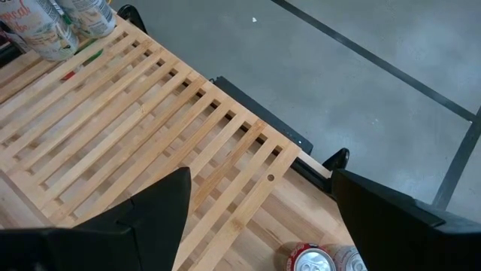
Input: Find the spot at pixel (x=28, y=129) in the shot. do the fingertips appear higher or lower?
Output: lower
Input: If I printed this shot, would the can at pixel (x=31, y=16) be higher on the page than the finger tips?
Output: yes
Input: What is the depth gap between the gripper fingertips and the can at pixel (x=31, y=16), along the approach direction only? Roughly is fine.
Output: ~22cm
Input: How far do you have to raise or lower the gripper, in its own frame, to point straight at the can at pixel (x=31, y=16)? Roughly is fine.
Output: up 9cm
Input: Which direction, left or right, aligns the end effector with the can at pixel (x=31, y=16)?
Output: left
